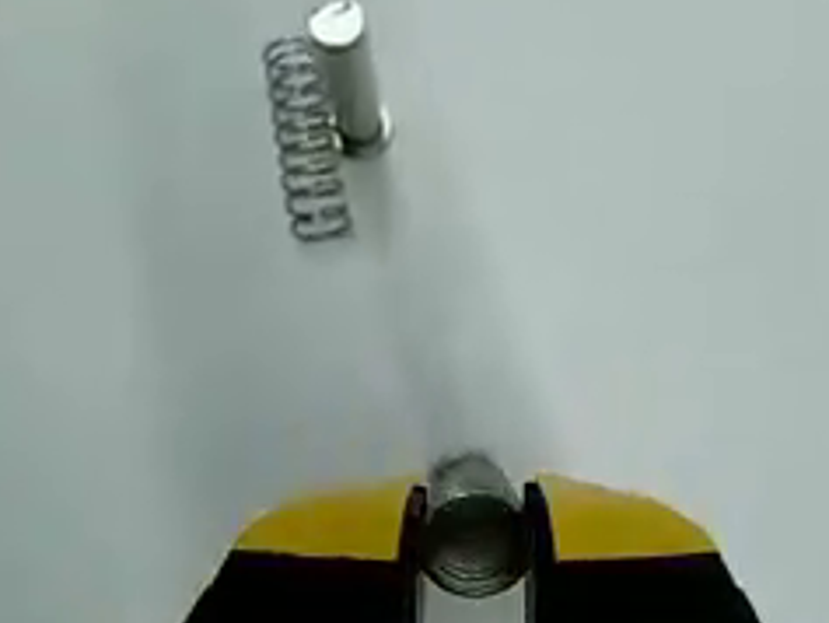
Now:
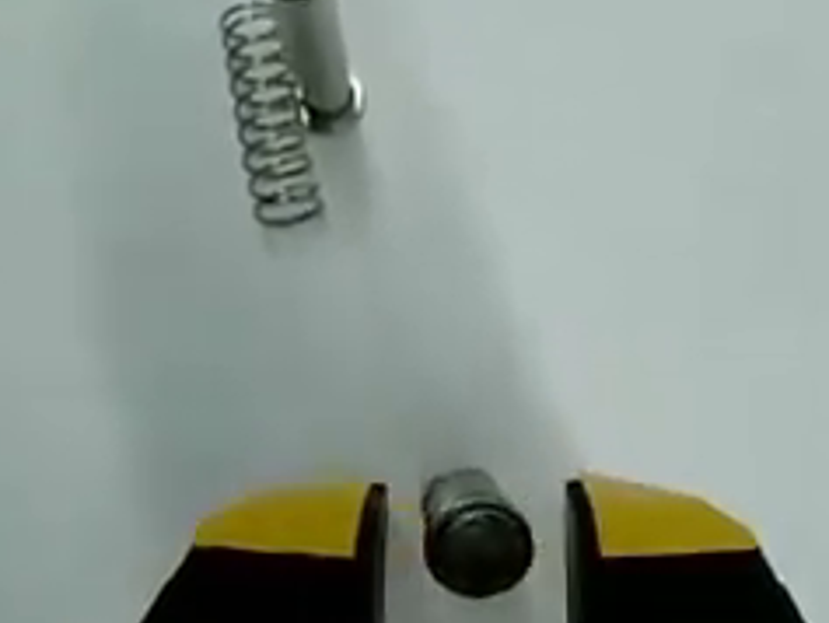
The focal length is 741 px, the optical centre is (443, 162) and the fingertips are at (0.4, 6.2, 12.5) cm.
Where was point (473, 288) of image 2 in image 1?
[486, 306]
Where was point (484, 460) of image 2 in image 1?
[488, 463]
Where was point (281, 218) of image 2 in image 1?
[314, 234]
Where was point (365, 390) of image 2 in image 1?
[389, 398]
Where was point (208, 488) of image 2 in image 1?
[246, 492]
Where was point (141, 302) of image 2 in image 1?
[185, 309]
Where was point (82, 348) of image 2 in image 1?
[130, 351]
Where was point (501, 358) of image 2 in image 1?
[511, 371]
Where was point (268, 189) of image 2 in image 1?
[304, 207]
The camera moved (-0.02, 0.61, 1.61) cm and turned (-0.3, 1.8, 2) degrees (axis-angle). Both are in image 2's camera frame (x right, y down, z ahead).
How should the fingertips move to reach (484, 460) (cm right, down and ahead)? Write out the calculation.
Match in image 1: (488, 463)
Lens distortion: too large to triangulate
Estimated depth ≈ 14.7 cm
Right of the camera ≈ 0.9 cm
Down from the camera ≈ 6.3 cm
Offset = (right, down, depth) - fingertips = (0.9, 6.3, 14.7) - (0.4, 6.2, 12.5) = (0.5, 0.1, 2.2) cm
Would closing now pinch that exact spot? no
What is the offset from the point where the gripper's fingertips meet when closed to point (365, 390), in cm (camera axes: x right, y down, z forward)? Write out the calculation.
Match in image 1: (389, 398)
Lens distortion: small
Corrected for the turn = (389, 398) rotated by (0.3, -1.8, -2) degrees = (374, 396)
Disparity in x = 374 - 365 = 9 px, too small to triangulate
Estimated depth ≈ 15.1 cm
Right of the camera ≈ -1.6 cm
Down from the camera ≈ 4.8 cm
Offset = (right, down, depth) - fingertips = (-1.6, 4.8, 15.1) - (0.4, 6.2, 12.5) = (-2.0, -1.4, 2.6) cm
Would closing now pinch that exact spot? no
